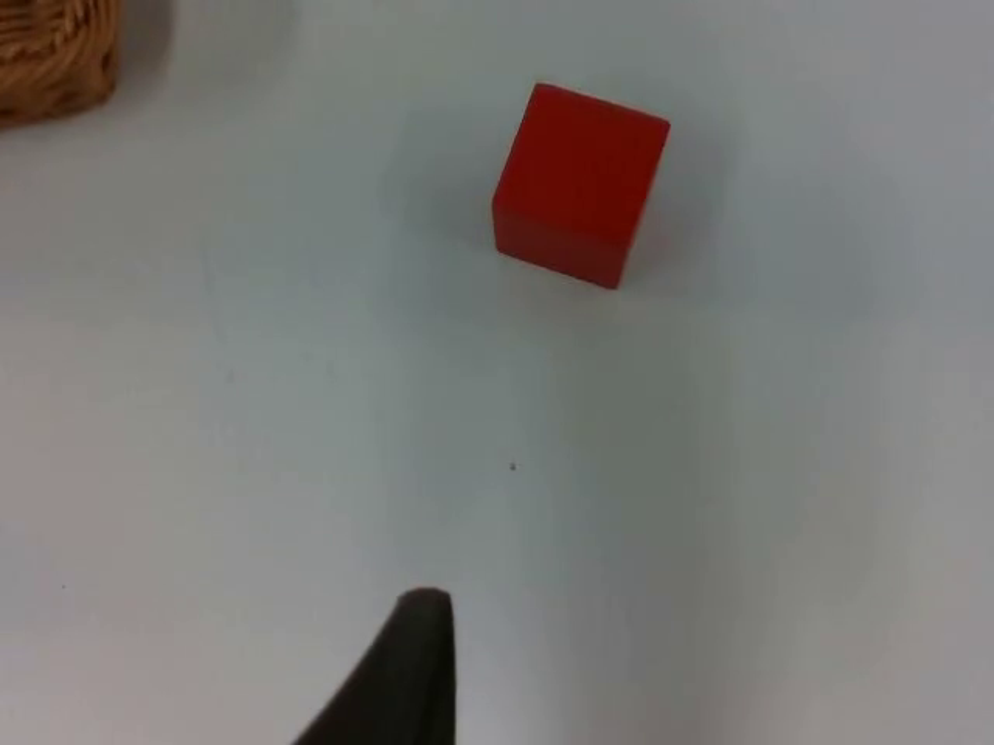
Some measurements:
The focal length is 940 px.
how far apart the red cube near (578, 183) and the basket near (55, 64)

17.9 centimetres

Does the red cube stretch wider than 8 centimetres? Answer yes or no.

No

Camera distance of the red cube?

32.2 centimetres

